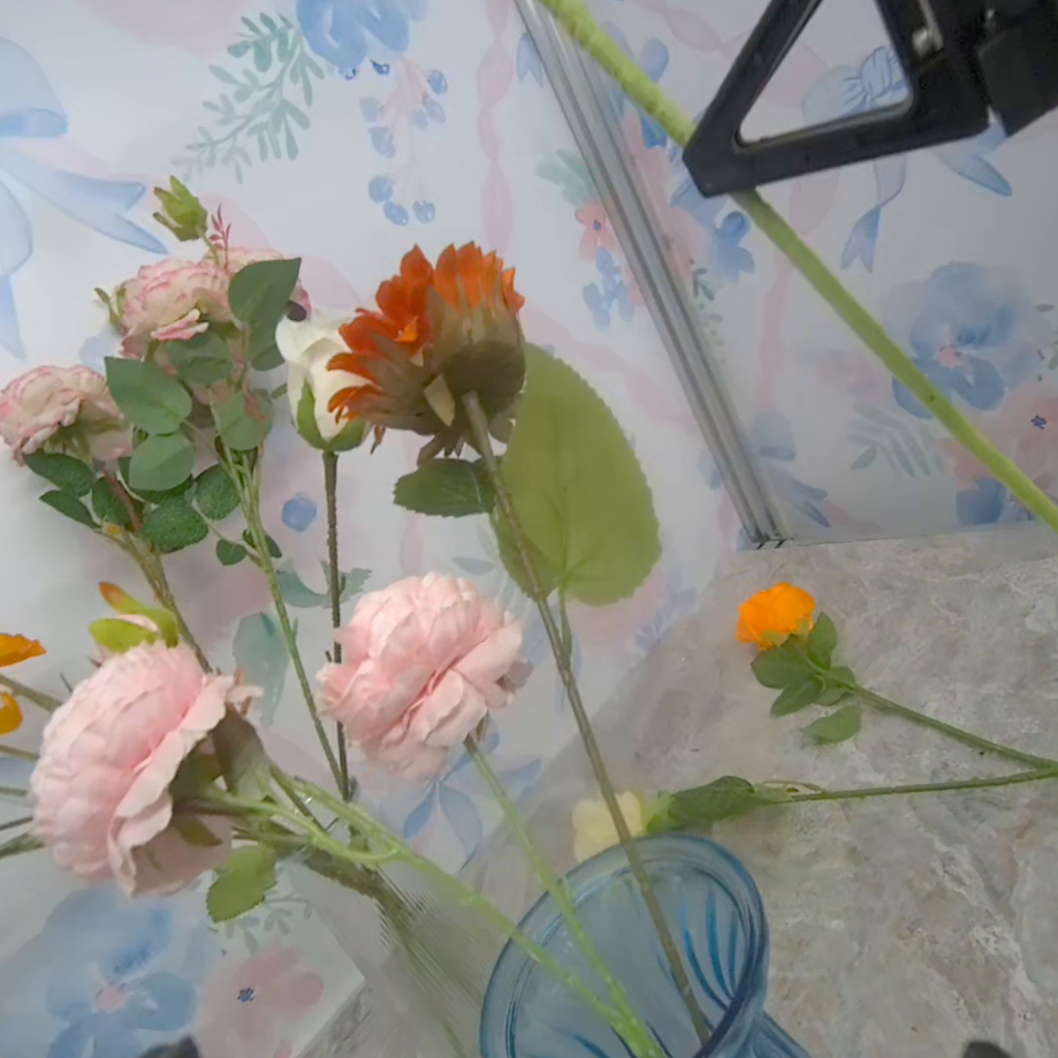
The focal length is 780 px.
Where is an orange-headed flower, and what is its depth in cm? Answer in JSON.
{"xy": [777, 611], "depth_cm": 71.9}
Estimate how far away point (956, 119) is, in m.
0.197
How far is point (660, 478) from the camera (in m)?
0.911
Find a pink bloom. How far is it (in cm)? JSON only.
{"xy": [432, 669], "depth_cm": 26.6}
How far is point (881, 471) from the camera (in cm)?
85.4
